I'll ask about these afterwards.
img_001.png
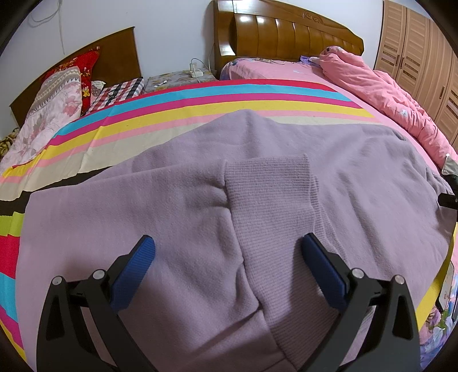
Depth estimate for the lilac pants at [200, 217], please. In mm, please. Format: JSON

{"value_mm": 106}

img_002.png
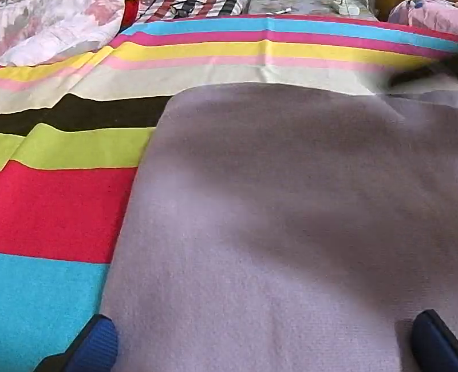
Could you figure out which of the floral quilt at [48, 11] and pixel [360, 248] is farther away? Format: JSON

{"value": "floral quilt at [48, 11]"}

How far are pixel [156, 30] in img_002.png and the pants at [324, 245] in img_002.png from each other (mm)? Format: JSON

{"value_mm": 379}

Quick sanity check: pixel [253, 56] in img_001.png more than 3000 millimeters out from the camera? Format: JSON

{"value": false}

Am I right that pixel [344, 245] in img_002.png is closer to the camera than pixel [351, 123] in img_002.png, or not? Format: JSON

{"value": true}

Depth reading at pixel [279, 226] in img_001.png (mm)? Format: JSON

{"value_mm": 100}

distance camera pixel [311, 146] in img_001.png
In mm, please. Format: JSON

{"value_mm": 183}

